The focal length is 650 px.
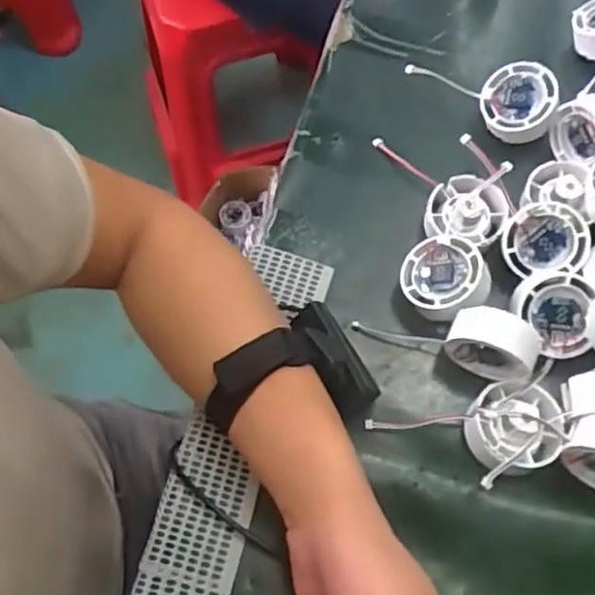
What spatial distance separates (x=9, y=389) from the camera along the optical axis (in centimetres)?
29.9

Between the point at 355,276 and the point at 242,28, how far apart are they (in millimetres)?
692

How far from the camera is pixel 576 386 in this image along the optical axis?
38.7 cm

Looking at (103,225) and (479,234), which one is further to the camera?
(479,234)

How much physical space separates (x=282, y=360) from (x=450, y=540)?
0.146 metres

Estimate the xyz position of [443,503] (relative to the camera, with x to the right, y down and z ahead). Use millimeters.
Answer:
(88, 125, 391)

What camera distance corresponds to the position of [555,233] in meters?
0.433

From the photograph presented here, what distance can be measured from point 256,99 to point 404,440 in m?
1.257

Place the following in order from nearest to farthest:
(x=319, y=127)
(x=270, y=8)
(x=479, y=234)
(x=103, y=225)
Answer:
(x=103, y=225), (x=479, y=234), (x=319, y=127), (x=270, y=8)

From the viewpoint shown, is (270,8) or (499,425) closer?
(499,425)

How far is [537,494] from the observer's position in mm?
403

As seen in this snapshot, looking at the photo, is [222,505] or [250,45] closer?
[222,505]

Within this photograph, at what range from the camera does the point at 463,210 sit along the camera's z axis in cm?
44.6

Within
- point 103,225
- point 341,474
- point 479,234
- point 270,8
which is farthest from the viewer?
point 270,8

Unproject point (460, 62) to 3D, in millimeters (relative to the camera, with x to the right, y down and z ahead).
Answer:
(131, -189, 521)

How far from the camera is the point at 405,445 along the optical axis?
15.97 inches

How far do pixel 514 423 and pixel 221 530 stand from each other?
0.603 feet

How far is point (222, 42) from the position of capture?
3.353 ft

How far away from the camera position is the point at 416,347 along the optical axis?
439 millimetres

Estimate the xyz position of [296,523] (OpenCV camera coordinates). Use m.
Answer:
(-0.001, 0.117, 0.335)

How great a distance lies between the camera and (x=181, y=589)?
37.6 cm

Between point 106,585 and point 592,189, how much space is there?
1.399 feet

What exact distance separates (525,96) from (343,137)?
13.8cm
